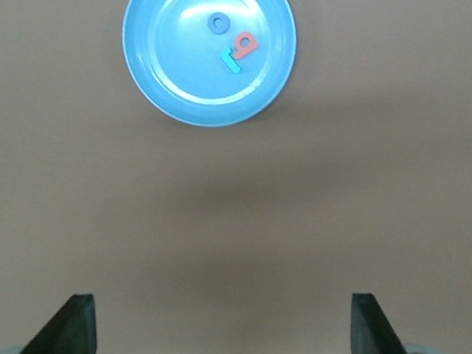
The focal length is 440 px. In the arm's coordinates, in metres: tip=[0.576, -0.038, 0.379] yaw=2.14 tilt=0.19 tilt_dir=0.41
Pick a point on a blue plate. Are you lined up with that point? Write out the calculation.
Blue plate: at (210, 30)
Where the gripper would land: (252, 107)
Error right in the picture: about -0.049 m
Error up in the picture: about 0.089 m
Picture right, in the arm's axes = (cos(yaw), sin(yaw)) = (cos(2.14), sin(2.14)) = (-0.539, 0.842)
Picture up, in the arm's axes = (-sin(yaw), cos(yaw)) = (-0.842, -0.539)
Move = error right * picture right + error up * picture up = -0.049 * (-0.539, 0.842) + 0.089 * (-0.842, -0.539) = (-0.049, -0.089) m
Target = tip + move = (0.576, -0.038) + (-0.049, -0.089) = (0.527, -0.127) m
Length of the move = sqrt((-0.049)^2 + (-0.089)^2) = 0.102 m
Lined up (within 0.02 m)? 0.102 >= 0.02, so no
